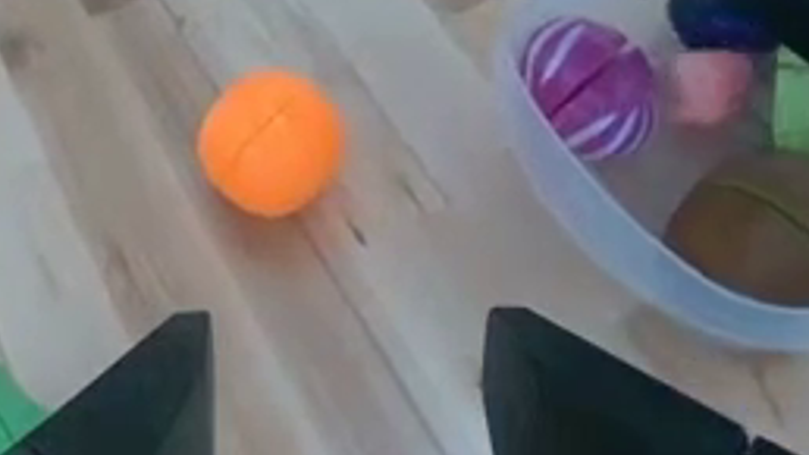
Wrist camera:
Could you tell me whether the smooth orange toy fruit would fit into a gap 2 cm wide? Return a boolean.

false

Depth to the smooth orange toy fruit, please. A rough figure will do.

approx. 36 cm

